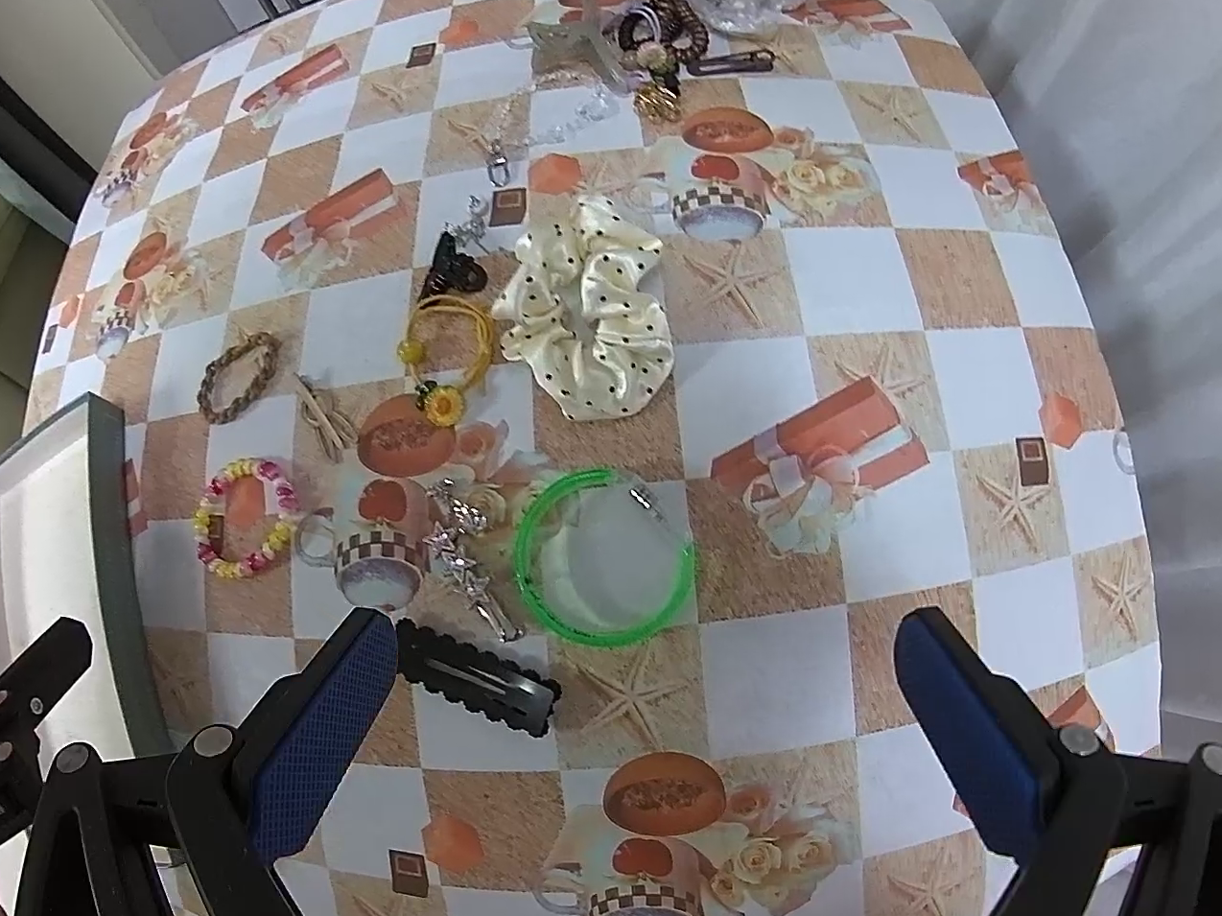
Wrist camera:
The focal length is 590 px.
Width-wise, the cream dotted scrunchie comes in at 7.0 cm.
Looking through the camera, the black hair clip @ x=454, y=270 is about 27.7 cm away.
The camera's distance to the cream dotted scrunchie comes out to 26.3 cm.
